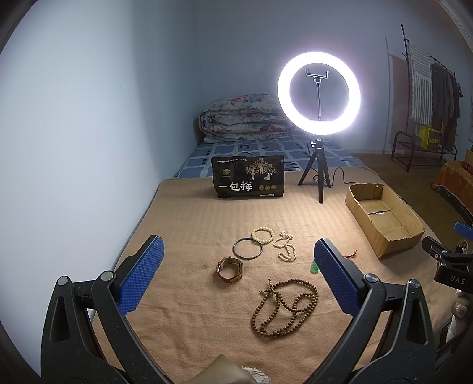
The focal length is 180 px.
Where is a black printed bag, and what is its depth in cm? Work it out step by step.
Pixel: (237, 175)
Endpoints: (212, 178), (283, 175)
Apparent size = sqrt((283 - 212)^2 + (178 - 175)^2) = 71 px
True size: about 23.5 cm
Depth = focal length * true size / apparent size = 180 * 23.5 / 71 = 59.6 cm
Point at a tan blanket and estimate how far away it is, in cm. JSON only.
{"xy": [189, 317], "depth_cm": 27.1}
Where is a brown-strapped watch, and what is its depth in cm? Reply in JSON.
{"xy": [227, 260], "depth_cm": 38.3}
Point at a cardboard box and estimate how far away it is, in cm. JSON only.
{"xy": [377, 219], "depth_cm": 42.7}
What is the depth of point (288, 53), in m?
1.345
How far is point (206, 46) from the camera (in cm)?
133.1
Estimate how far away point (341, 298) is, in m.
0.068
